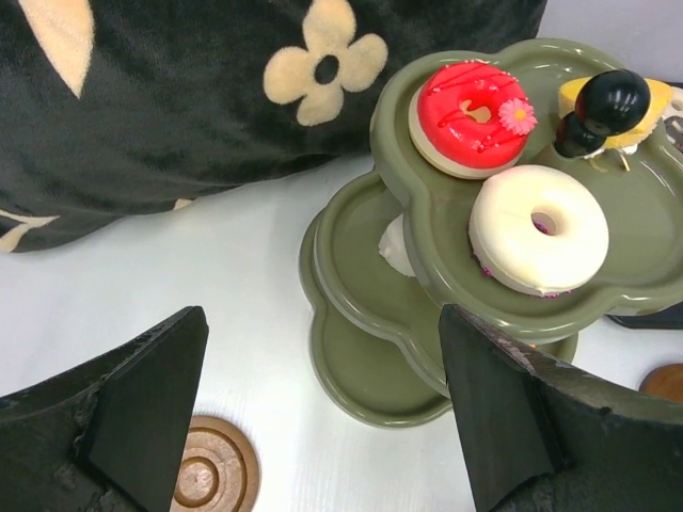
Suppose the picture were reflected as in a mirror. Where would the gripper sit relative to the white donut located at <542, 264>, right or left?
Answer:
Right
Which way should I slide the picture under the crop box to centre the white donut located at <542, 264>, left or right?
Answer:
Left
Would a small move of the gripper to the camera's left take it farther from the red donut located at <473, 122>?
Answer:
Yes
From the camera's perspective, if the gripper moves sideways to knock the red donut located at <473, 122> aside, is the gripper side farthest from the red donut located at <473, 122> its left or right?
Answer:
Left
